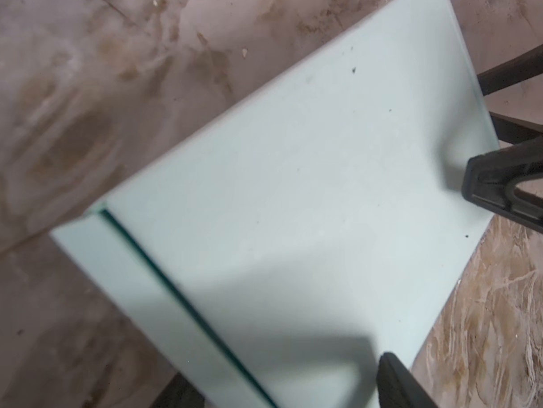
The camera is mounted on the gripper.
**Of the spot at pixel (123, 328) and the spot at pixel (259, 401), which sits deeper in the scene? Tell me briefly.**
The spot at pixel (123, 328).

**What depth would a depth sensor at the camera report for the box at (308, 200)? Use cm. Answer in a sentence.**
The camera is 8.3 centimetres from the box at (308, 200).

**Which is farther from the spot the photo was taken from, the spot at pixel (255, 399) or the spot at pixel (424, 92)? Answer in a sentence.**
The spot at pixel (424, 92), it's more distant.

**In this image, is the spot at pixel (424, 259) over 6 centimetres away from the camera? (yes/no)**
yes

**Camera-to-spot at pixel (216, 2) range? Use cm. Answer in a sentence.**
It's roughly 12.7 centimetres from the lens.

**The spot at pixel (98, 39) — depth? Use cm. Tell me briefly.**
Close to 10.6 centimetres.

